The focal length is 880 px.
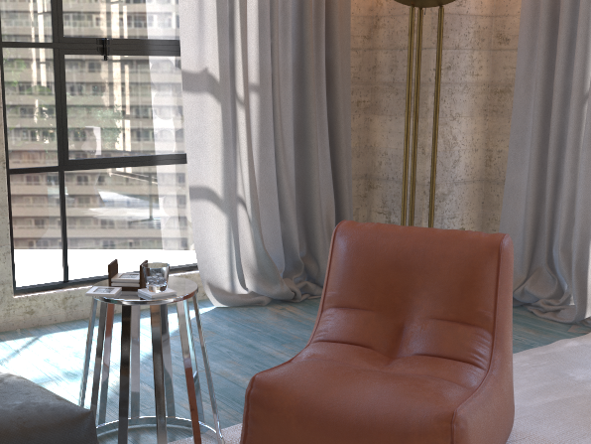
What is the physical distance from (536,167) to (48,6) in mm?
2773

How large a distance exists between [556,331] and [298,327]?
135 cm

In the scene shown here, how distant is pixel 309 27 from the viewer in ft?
16.5

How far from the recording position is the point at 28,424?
2.42m

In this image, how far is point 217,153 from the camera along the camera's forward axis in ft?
16.0

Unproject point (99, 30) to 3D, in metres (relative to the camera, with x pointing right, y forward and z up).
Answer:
(-1.02, 4.62, 1.00)

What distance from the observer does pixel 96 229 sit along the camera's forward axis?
476 cm

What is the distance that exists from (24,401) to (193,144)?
8.27ft

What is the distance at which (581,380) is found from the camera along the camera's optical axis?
3.85 metres

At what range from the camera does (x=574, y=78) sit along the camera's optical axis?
15.6ft

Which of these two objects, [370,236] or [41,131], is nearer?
[370,236]

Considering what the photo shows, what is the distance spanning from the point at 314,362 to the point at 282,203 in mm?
2203

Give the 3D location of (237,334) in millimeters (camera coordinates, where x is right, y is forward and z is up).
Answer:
(-298, 4476, -574)

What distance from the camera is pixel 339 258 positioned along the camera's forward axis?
3286mm

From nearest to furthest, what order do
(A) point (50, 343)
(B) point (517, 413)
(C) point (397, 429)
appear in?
1. (C) point (397, 429)
2. (B) point (517, 413)
3. (A) point (50, 343)

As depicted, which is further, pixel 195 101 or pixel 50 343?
pixel 195 101

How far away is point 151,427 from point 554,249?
2.71m

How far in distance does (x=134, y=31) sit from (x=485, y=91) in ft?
7.23

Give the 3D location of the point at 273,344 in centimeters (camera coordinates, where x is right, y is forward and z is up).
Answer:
(-11, 432, -60)

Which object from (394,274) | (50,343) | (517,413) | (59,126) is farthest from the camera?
(59,126)

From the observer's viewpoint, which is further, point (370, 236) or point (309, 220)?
point (309, 220)

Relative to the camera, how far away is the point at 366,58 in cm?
562

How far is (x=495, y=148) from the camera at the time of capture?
18.2 feet
